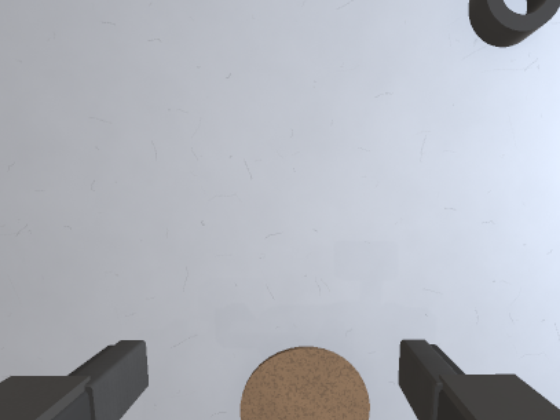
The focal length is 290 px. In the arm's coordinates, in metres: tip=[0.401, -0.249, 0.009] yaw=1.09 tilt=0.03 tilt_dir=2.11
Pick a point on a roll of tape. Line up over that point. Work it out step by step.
Roll of tape: pixel (505, 22)
Going straight down, the gripper lands at: (284, 290)
Gap right in the image: about 0.142 m
Gap up in the image: about 0.181 m
Image right, in the arm's axes = (cos(yaw), sin(yaw)) = (cos(1.09), sin(1.09)) = (0.462, 0.887)
Image up, in the arm's axes = (-sin(yaw), cos(yaw)) = (-0.887, 0.462)
Move = gap right * image right + gap up * image up = 0.142 * (0.462, 0.887) + 0.181 * (-0.887, 0.462) = (-0.095, 0.210) m
New position = tip + move = (0.401, -0.249) + (-0.095, 0.210) = (0.306, -0.039) m
Length of the move = sqrt((-0.095)^2 + 0.210^2) = 0.230 m
Lined up before the move (within 0.02 m)? 0.230 >= 0.02, so no
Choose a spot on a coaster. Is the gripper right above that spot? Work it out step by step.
Coaster: pixel (304, 405)
Going straight down, the gripper lands at: (284, 290)
Gap right in the image: about 0.017 m
Gap up in the image: about -0.091 m
Image right, in the arm's axes = (cos(yaw), sin(yaw)) = (cos(1.09), sin(1.09)) = (0.462, 0.887)
Image up, in the arm's axes = (-sin(yaw), cos(yaw)) = (-0.887, 0.462)
Move = gap right * image right + gap up * image up = 0.017 * (0.462, 0.887) + (-0.091) * (-0.887, 0.462) = (0.089, -0.027) m
New position = tip + move = (0.401, -0.249) + (0.089, -0.027) = (0.490, -0.276) m
Length of the move = sqrt(0.089^2 + (-0.027)^2) = 0.093 m
Lined up (within 0.02 m)? 0.093 >= 0.02, so no
